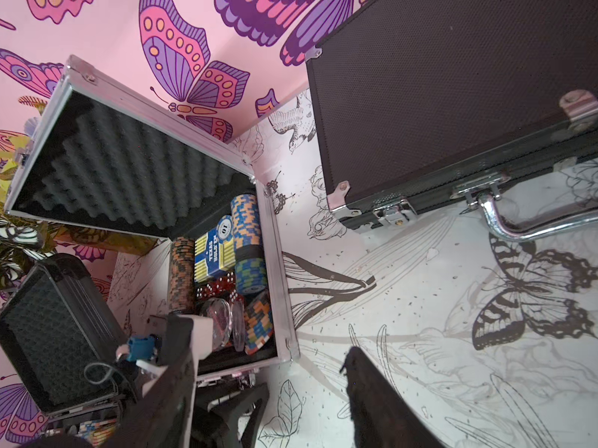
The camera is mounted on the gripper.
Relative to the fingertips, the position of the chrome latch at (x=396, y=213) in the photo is higher.
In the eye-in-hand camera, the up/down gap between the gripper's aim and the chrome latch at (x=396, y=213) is 0.3 centimetres up.
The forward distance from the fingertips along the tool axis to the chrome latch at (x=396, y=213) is 11.8 centimetres.
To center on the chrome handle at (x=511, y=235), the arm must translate right.
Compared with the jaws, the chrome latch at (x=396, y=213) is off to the right.
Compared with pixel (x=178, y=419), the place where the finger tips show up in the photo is higher.
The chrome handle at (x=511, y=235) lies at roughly 17.3 centimetres from the camera.
